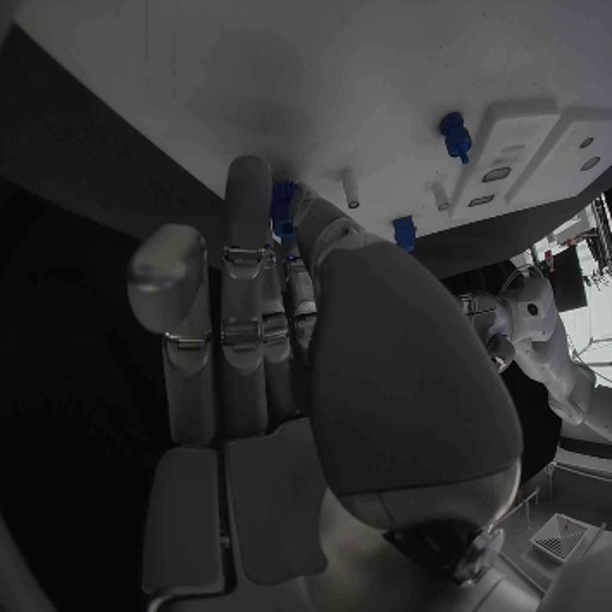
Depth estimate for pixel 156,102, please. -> 67 millimeters, roughly.
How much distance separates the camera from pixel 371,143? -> Approximately 106 millimeters.
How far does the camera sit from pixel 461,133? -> Maybe 85 millimeters.
